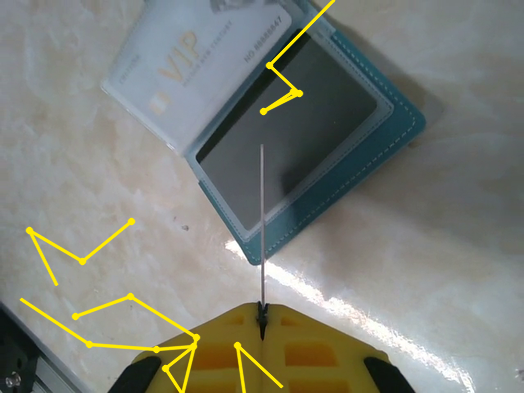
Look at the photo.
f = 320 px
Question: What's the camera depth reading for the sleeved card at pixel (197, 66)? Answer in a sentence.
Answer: From where the picture was taken, the sleeved card at pixel (197, 66) is about 16.0 centimeters away.

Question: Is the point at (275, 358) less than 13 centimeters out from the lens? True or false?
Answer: true

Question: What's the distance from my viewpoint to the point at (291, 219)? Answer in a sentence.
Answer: The camera sees the point at (291, 219) at a depth of 15.7 centimeters.

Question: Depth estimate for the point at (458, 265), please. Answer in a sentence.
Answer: Relative to the camera, the point at (458, 265) sits at a depth of 13.5 centimeters.

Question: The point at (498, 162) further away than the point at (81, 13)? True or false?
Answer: false

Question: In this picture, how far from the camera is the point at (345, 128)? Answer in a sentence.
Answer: The point at (345, 128) has a depth from the camera of 14.0 centimeters.

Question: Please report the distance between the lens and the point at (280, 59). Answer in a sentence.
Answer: The camera is separated from the point at (280, 59) by 15.1 centimeters.

